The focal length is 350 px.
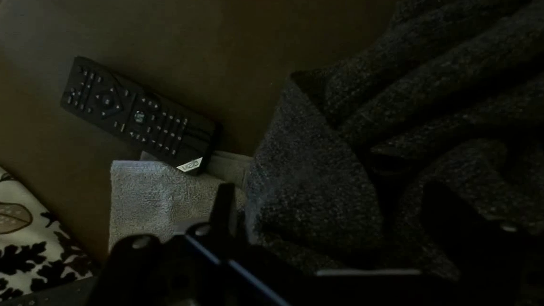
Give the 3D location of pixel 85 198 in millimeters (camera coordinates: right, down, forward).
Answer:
(-207, 50, 384)

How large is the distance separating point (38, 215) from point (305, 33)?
0.344 m

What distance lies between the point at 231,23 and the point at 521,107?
241 mm

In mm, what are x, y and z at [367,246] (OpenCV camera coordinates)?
(52, 52, 193)

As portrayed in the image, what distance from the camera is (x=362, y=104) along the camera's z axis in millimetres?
242

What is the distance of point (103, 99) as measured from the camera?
333mm

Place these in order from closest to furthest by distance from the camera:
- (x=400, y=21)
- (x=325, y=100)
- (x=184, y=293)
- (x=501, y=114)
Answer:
(x=184, y=293)
(x=501, y=114)
(x=325, y=100)
(x=400, y=21)

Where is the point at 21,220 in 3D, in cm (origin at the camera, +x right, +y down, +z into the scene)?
(-26.7, 7.2, 36.6)

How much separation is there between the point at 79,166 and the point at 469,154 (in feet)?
1.228

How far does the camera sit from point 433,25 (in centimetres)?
25.3

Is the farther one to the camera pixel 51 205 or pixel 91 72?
pixel 51 205

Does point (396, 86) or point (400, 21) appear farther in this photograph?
point (400, 21)

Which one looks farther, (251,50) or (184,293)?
(251,50)

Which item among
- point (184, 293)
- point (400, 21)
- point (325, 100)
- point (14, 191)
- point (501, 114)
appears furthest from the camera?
point (14, 191)

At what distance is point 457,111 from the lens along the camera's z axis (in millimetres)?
213

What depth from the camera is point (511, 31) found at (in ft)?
0.677

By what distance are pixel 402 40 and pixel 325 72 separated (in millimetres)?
58

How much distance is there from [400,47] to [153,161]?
240 millimetres

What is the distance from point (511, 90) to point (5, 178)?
48.9cm

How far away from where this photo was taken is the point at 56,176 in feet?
1.287

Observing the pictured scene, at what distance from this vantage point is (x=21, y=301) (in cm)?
30.0

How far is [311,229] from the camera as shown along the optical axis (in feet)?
0.640

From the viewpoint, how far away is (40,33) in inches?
14.97
